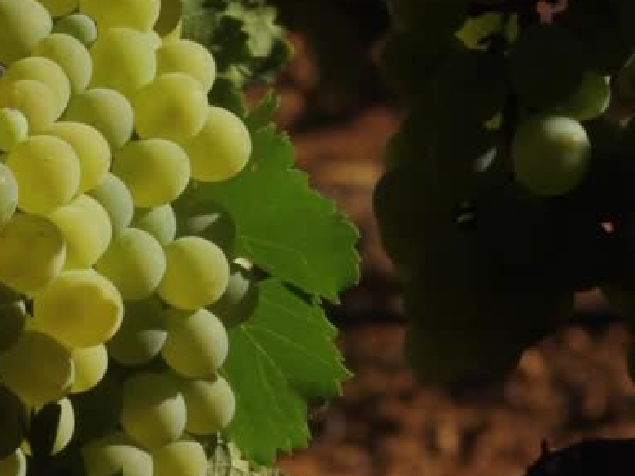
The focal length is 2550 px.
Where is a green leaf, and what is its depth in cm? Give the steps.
Location: (279, 371)
Opposite edges: (263, 463), (294, 292)
Size in pixels = √((294 - 263)² + (463 - 292)²) = 174 px
Real size ≈ 3.5 cm
Distance = focal length · real size / size in pixels = 2550 · 3.5 / 174 = 51.3 cm
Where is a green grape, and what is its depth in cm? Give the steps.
Location: (79, 309)
Opposite edges: (33, 307), (122, 309)
Size in pixels = √((122 - 33)² + (309 - 307)²) = 89 px
Real size ≈ 1.5 cm
Distance = focal length · real size / size in pixels = 2550 · 1.5 / 89 = 43.0 cm
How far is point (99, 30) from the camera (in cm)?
49.0
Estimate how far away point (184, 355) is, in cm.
46.8
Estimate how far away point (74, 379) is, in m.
0.449
